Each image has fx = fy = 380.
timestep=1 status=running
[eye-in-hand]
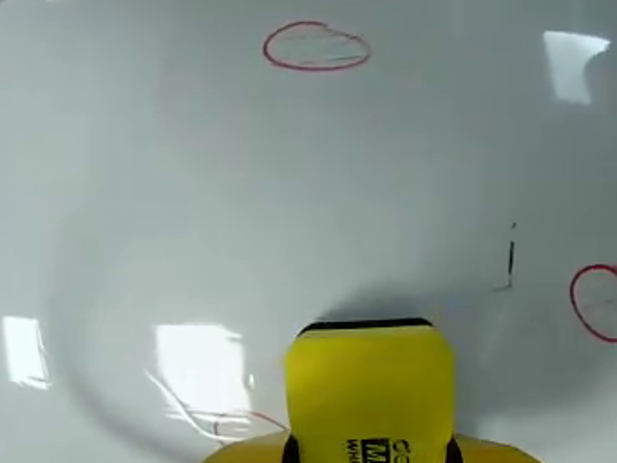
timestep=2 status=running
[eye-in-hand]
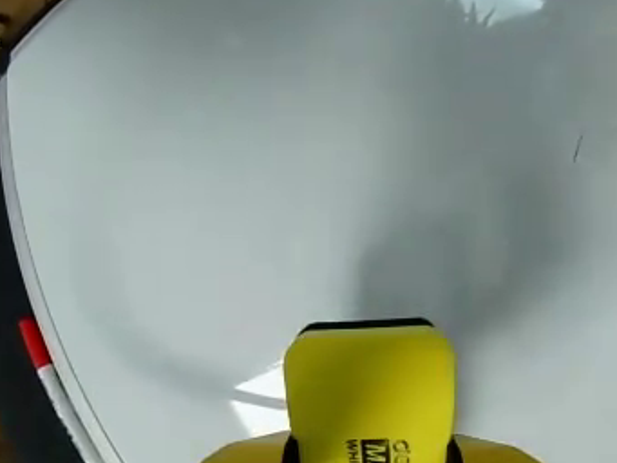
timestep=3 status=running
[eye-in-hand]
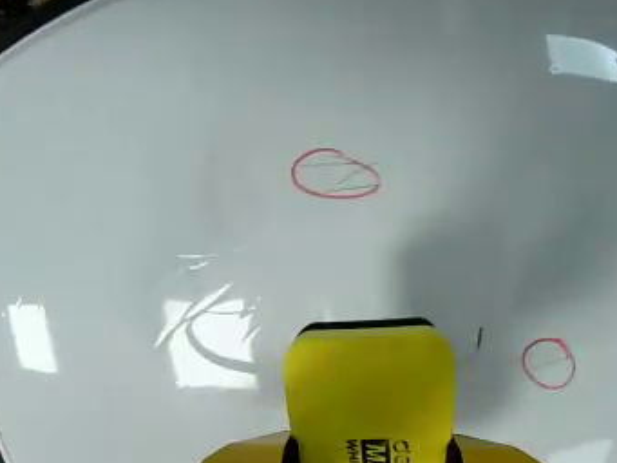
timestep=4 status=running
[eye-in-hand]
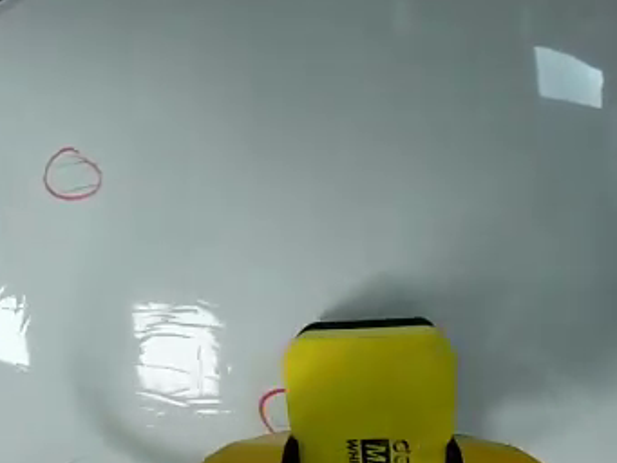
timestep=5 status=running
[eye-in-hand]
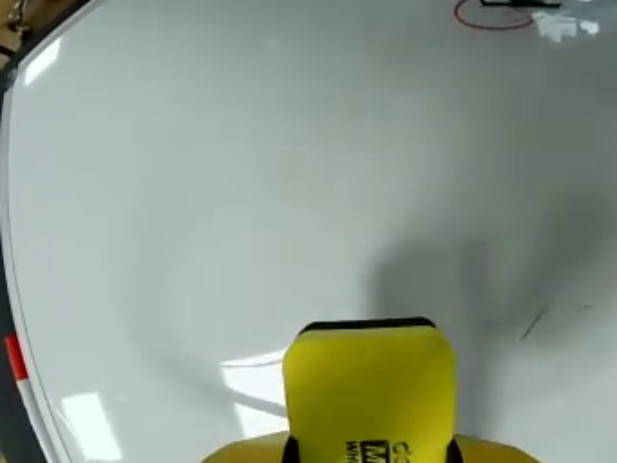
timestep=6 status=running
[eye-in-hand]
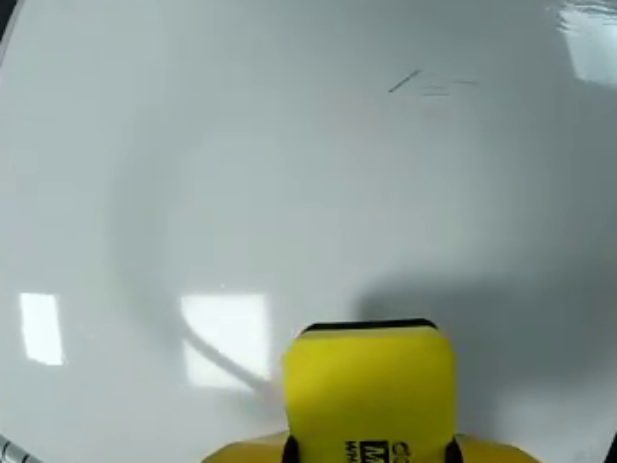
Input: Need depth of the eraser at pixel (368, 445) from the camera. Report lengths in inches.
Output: 3in.
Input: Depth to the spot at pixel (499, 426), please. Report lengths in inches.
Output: 5in.
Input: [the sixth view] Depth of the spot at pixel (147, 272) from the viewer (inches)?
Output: 7in.
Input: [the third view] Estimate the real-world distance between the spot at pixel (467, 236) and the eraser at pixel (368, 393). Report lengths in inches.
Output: 4in.
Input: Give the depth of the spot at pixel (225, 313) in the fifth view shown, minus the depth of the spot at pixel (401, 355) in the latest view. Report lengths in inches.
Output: 4in.
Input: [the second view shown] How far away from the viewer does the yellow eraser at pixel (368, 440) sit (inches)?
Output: 3in.
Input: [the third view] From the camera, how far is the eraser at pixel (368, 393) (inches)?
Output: 4in.
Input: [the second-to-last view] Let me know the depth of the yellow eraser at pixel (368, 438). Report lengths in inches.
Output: 4in.
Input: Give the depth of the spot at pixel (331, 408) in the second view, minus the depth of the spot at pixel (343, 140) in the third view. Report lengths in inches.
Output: -4in.
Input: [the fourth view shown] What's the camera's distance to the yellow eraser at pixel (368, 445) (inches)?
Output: 4in.
